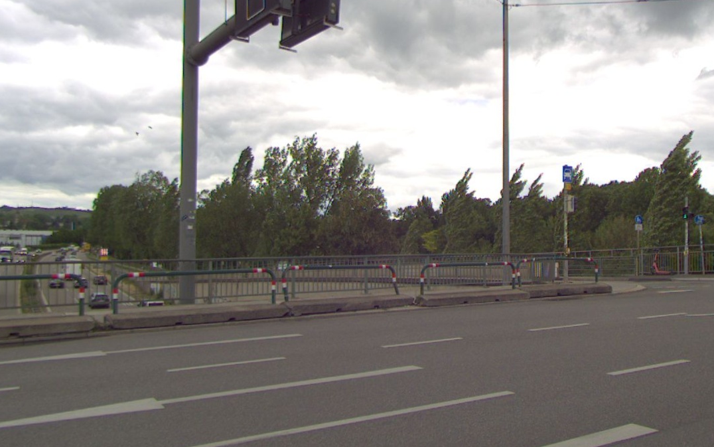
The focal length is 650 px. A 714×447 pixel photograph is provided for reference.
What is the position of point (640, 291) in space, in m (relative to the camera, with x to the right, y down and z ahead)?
(7.53, 1.75, 16.82)

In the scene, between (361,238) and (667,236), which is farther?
(361,238)

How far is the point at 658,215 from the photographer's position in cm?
3286

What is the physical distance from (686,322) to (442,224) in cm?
3858

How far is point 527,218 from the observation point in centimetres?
5047

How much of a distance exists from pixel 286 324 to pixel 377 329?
5.60ft

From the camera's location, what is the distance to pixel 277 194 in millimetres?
78646

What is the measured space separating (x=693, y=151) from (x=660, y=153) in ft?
23.5

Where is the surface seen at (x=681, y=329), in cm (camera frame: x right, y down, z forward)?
(507, 159, 981)

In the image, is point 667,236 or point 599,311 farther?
point 667,236

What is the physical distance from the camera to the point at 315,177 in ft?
264

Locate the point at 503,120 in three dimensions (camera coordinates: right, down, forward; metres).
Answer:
(6.22, -4.18, 27.20)

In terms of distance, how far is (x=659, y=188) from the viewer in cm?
3322

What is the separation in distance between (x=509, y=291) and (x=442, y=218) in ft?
106

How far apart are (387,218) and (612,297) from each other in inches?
1727

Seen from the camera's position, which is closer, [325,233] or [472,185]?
[472,185]

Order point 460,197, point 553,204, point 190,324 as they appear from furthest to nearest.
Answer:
point 460,197
point 553,204
point 190,324

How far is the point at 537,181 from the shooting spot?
51.0 m

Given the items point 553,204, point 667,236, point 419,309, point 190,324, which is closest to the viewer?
point 190,324

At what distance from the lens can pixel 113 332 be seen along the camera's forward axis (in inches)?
440

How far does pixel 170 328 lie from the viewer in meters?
11.4

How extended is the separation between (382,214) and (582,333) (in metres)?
50.0

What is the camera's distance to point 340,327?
36.3 ft
